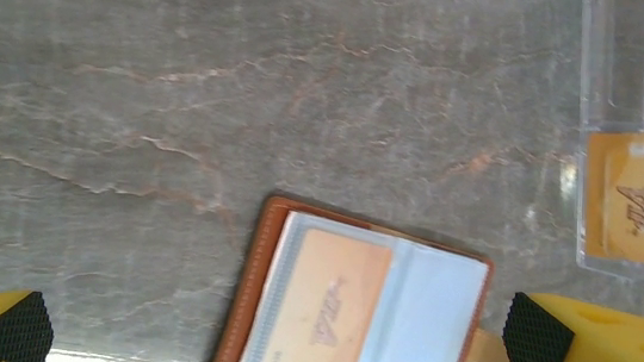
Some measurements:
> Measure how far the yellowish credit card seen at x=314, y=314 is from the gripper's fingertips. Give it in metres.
0.126 metres
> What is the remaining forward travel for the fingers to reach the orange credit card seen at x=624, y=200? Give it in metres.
0.184 metres
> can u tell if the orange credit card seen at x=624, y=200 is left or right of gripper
right
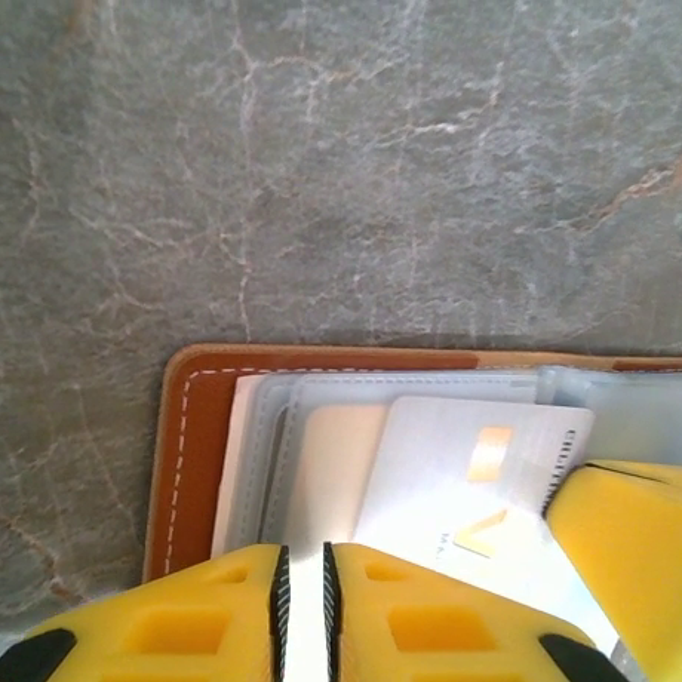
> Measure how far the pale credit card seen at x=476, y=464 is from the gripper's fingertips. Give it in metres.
0.042 metres
